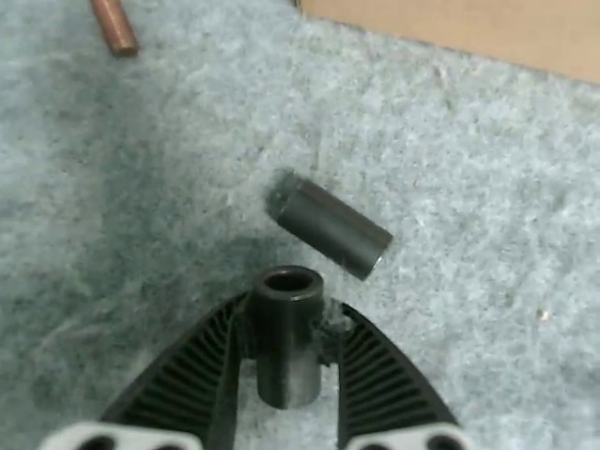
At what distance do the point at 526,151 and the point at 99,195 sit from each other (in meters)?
0.147

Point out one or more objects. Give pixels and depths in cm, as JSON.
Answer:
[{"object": "sleeve", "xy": [285, 351], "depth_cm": 10.6}]

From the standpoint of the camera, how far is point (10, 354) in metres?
0.125

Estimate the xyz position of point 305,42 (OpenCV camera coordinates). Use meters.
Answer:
(0.002, -0.068, 0.158)

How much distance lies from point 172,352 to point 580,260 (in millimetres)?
132

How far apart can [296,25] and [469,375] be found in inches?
5.33

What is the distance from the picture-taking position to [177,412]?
8.2 centimetres

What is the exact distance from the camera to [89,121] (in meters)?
0.145

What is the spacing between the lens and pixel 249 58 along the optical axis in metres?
0.155

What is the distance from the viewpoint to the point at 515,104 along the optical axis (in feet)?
0.509

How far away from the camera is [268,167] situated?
0.144 metres

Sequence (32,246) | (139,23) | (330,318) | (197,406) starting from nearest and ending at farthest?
(197,406)
(330,318)
(32,246)
(139,23)

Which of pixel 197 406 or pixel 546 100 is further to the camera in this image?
pixel 546 100

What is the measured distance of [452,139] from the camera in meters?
0.150

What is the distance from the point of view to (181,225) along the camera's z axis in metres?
0.138

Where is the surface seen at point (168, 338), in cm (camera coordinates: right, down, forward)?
(-3.9, 3.4, 12.8)

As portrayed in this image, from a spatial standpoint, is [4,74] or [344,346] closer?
[344,346]
